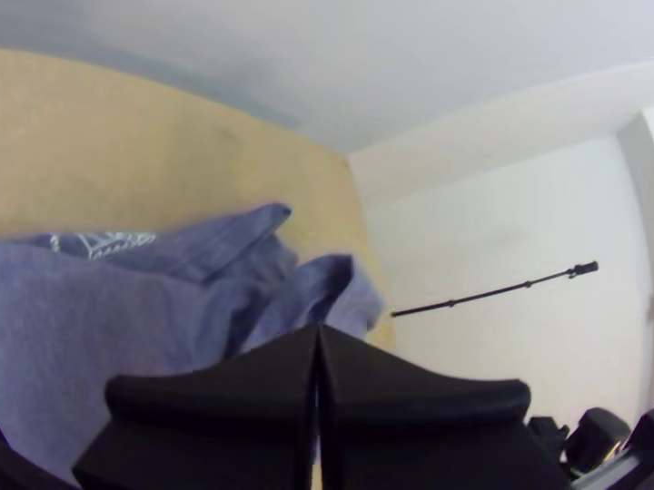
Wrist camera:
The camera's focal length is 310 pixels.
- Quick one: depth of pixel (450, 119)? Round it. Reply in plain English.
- The depth of pixel (450, 119) is 0.79 metres.
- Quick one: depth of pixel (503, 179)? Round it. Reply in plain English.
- The depth of pixel (503, 179) is 1.49 metres.
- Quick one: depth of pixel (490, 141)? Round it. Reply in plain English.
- The depth of pixel (490, 141) is 1.03 metres.
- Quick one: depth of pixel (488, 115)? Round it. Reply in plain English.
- The depth of pixel (488, 115) is 0.80 metres.
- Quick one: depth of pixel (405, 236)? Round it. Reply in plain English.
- The depth of pixel (405, 236) is 1.77 metres.
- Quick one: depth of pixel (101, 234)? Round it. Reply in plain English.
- The depth of pixel (101, 234) is 0.16 metres.
